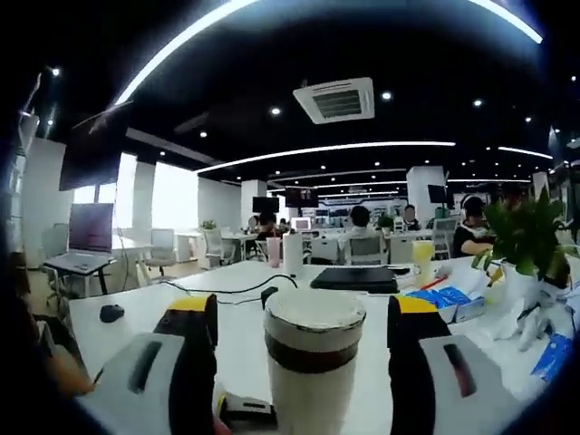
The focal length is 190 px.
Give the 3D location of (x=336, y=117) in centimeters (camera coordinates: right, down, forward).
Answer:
(55.4, -141.8, 261.3)

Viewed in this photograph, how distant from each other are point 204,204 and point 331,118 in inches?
176.29

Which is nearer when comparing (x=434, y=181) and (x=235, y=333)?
(x=235, y=333)

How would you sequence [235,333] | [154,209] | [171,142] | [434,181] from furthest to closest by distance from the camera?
[434,181]
[154,209]
[171,142]
[235,333]

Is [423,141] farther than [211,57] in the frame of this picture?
Yes

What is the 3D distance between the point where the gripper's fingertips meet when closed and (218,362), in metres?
0.32

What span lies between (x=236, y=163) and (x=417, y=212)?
195.50 inches

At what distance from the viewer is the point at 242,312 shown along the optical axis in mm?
495

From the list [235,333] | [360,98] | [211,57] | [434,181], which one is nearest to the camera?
[235,333]

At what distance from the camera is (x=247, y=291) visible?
681mm

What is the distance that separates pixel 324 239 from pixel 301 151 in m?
2.20

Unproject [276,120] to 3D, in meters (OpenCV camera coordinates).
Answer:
(-0.420, -1.641, 3.197)

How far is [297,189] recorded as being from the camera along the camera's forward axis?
3.22 meters

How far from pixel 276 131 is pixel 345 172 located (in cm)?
252.6

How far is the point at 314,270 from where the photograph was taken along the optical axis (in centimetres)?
101.7

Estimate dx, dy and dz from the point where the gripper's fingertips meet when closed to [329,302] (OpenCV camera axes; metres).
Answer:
(0.006, -0.002, -0.026)

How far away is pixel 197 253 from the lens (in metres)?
3.87

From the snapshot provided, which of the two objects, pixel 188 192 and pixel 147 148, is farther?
pixel 188 192

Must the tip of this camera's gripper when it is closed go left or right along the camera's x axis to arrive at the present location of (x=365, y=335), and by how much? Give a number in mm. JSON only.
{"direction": "right", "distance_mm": 142}

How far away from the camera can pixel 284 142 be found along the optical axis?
410.8 cm

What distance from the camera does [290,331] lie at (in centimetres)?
7.8

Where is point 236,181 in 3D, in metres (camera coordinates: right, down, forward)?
(-2.263, -1.058, 6.575)

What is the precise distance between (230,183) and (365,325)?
687.2 cm

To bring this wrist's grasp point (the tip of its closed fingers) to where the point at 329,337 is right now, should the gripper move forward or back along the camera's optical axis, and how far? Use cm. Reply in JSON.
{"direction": "back", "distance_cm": 5.4}

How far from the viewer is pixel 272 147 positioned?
4296 millimetres

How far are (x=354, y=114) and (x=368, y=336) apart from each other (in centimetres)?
282.2

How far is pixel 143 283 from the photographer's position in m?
1.78
